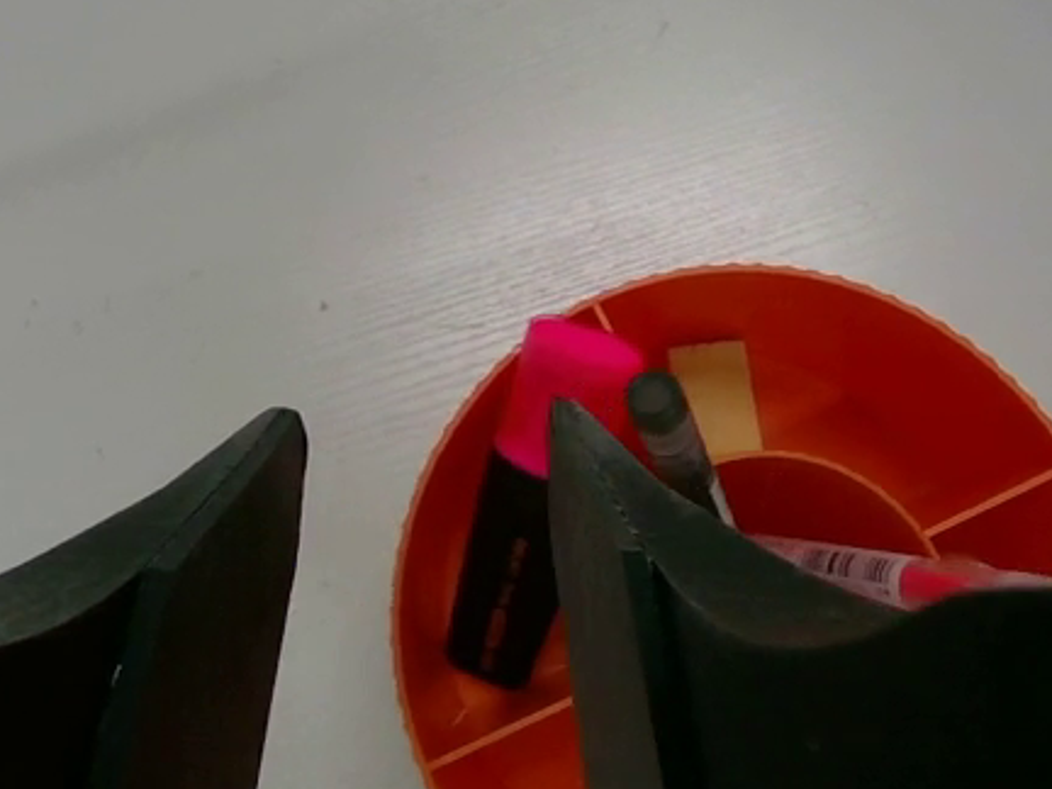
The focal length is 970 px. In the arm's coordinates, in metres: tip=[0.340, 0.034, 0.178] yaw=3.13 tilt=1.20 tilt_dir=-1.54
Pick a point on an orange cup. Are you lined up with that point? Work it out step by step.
Orange cup: pixel (795, 283)
Going straight down, the gripper lands at: (474, 488)
Gap right in the image ~ 0.074 m
Gap up in the image ~ 0.041 m
Image right, in the arm's axes = (cos(yaw), sin(yaw)) = (cos(3.13), sin(3.13)) = (-1.000, 0.012)
Image up, in the arm's axes = (-sin(yaw), cos(yaw)) = (-0.012, -1.000)
Move = gap right * image right + gap up * image up = 0.074 * (-1.000, 0.012) + 0.041 * (-0.012, -1.000) = (-0.074, -0.040) m
New position = tip + move = (0.340, 0.034) + (-0.074, -0.040) = (0.266, -0.006) m
Distance to move = sqrt((-0.074)**2 + (-0.040)**2) = 0.084 m
Lined up (within 0.02 m)? 0.084 >= 0.02, so no
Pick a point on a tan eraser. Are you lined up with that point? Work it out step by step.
Tan eraser: pixel (714, 390)
Going straight down, the gripper lands at: (474, 488)
Gap right in the image ~ 0.062 m
Gap up in the image ~ 0.030 m
Image right, in the arm's axes = (cos(yaw), sin(yaw)) = (cos(3.13), sin(3.13)) = (-1.000, 0.012)
Image up, in the arm's axes = (-sin(yaw), cos(yaw)) = (-0.012, -1.000)
Move = gap right * image right + gap up * image up = 0.062 * (-1.000, 0.012) + 0.030 * (-0.012, -1.000) = (-0.062, -0.029) m
New position = tip + move = (0.340, 0.034) + (-0.062, -0.029) = (0.278, 0.005) m
Distance to move = sqrt((-0.062)**2 + (-0.029)**2) = 0.068 m
Lined up (within 0.02 m)? 0.068 >= 0.02, so no
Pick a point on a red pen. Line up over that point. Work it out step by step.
Red pen: pixel (873, 568)
Going straight down, the gripper lands at: (474, 488)
Gap right in the image ~ 0.076 m
Gap up in the image ~ -0.021 m
Image right, in the arm's axes = (cos(yaw), sin(yaw)) = (cos(3.13), sin(3.13)) = (-1.000, 0.012)
Image up, in the arm's axes = (-sin(yaw), cos(yaw)) = (-0.012, -1.000)
Move = gap right * image right + gap up * image up = 0.076 * (-1.000, 0.012) + (-0.021) * (-0.012, -1.000) = (-0.076, 0.022) m
New position = tip + move = (0.340, 0.034) + (-0.076, 0.022) = (0.264, 0.056) m
Distance to move = sqrt((-0.076)**2 + 0.022**2) = 0.079 m
Lined up before moving (within 0.02 m)? 0.079 >= 0.02, so no
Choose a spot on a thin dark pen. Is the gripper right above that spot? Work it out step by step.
Thin dark pen: pixel (670, 417)
Going straight down, the gripper lands at: (474, 488)
Gap right in the image ~ 0.038 m
Gap up in the image ~ 0.000 m
Image right, in the arm's axes = (cos(yaw), sin(yaw)) = (cos(3.13), sin(3.13)) = (-1.000, 0.012)
Image up, in the arm's axes = (-sin(yaw), cos(yaw)) = (-0.012, -1.000)
Move = gap right * image right + gap up * image up = 0.038 * (-1.000, 0.012) + 0.000 * (-0.012, -1.000) = (-0.038, 0.000) m
New position = tip + move = (0.340, 0.034) + (-0.038, 0.000) = (0.302, 0.034) m
Distance to move = sqrt((-0.038)**2 + 0.000**2) = 0.038 m
Lined up (within 0.02 m)? 0.038 >= 0.02, so no
